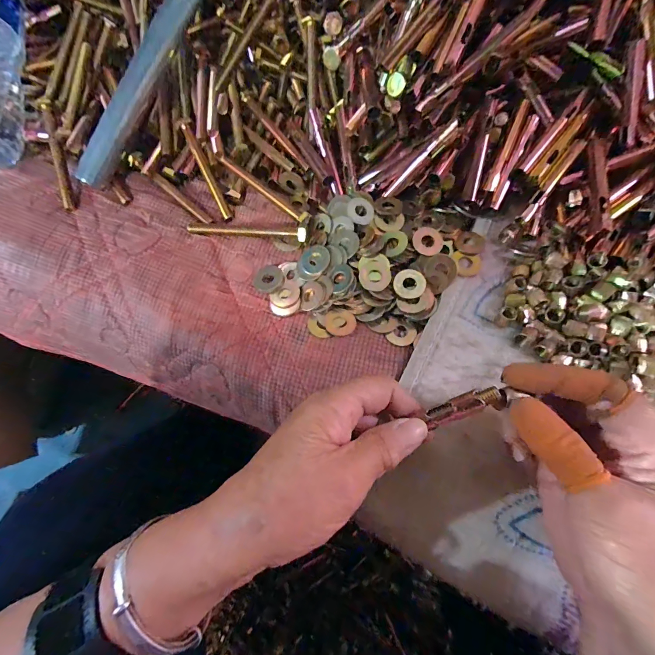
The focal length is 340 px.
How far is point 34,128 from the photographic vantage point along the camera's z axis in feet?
1.08

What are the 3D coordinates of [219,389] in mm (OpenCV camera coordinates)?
(-87, 50, 277)

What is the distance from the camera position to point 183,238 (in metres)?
0.30

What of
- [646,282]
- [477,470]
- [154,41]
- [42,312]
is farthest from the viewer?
[42,312]

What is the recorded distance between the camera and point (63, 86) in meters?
0.33

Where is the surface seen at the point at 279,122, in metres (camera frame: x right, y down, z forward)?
(-0.047, -0.201, 0.338)

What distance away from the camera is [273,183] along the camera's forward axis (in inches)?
12.53

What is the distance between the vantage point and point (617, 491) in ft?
0.50

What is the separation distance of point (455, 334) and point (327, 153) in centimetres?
19.3

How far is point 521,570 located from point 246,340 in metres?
0.24

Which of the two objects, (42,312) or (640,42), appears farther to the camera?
(42,312)

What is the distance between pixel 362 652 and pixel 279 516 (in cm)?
58.3

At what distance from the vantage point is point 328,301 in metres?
0.27

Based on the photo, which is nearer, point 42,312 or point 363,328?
point 363,328

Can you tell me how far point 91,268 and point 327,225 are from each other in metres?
0.21

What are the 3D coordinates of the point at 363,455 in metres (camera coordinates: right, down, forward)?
(0.018, 0.063, 0.170)

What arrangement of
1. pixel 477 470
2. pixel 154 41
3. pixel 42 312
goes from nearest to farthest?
pixel 477 470 → pixel 154 41 → pixel 42 312

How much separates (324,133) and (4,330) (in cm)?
38.3

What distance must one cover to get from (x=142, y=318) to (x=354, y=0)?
0.34m

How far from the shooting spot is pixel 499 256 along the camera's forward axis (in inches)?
11.01

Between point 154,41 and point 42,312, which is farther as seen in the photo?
point 42,312

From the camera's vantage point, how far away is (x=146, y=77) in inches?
11.16

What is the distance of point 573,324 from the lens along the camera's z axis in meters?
0.24
